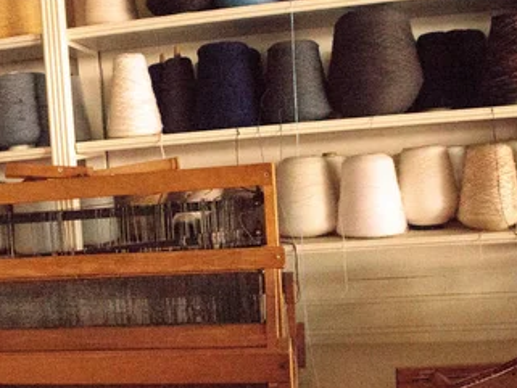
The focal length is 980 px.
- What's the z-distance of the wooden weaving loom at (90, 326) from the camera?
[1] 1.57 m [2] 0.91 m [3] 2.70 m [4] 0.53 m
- 1
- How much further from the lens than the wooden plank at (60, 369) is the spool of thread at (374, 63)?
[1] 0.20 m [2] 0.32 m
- 2
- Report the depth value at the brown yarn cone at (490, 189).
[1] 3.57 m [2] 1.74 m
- 2
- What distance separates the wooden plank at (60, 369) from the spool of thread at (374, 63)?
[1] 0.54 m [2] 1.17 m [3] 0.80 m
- 3
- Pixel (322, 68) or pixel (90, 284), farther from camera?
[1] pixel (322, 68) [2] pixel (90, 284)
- 1
